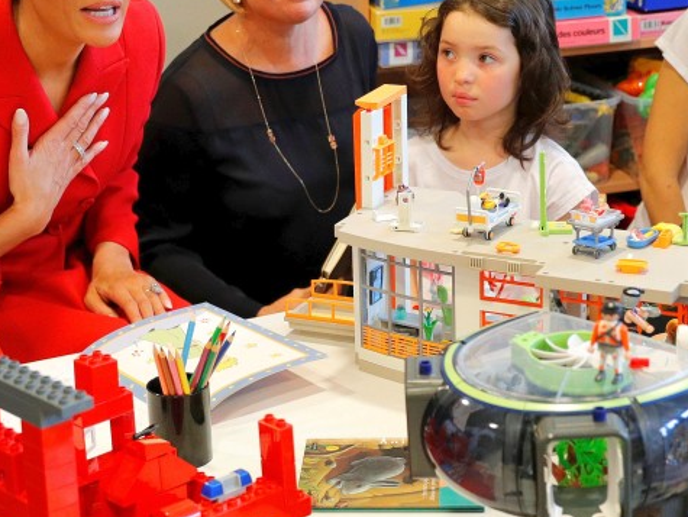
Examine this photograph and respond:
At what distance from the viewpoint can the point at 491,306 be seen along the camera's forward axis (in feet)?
5.34

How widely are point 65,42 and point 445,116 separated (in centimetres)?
66

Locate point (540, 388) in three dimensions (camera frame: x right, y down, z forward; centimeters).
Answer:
(17, 11, 122)

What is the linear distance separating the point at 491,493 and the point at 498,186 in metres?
1.09

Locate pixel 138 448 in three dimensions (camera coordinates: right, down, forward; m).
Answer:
(-0.18, 0.16, 1.22)

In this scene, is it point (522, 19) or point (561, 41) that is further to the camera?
point (561, 41)

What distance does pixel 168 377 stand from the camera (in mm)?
1530

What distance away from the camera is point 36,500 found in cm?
114

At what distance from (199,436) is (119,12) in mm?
745

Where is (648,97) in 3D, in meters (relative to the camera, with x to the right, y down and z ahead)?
(0.71, -0.37, 3.26)

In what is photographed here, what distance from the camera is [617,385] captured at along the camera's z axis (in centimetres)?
121

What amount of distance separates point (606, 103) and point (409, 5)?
0.52 metres

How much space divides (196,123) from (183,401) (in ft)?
3.23

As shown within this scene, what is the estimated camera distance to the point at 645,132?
3.03 m

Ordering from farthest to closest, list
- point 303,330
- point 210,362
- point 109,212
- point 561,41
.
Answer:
point 561,41 > point 109,212 > point 303,330 > point 210,362

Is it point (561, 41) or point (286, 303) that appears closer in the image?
point (286, 303)

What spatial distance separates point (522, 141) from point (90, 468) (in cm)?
125

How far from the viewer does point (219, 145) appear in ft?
7.98

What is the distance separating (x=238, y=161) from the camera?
2448mm

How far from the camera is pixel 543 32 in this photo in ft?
7.48

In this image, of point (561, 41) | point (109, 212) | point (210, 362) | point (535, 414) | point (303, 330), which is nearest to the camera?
point (535, 414)

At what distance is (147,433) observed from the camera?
1.44 meters

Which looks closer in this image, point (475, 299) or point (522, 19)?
point (475, 299)
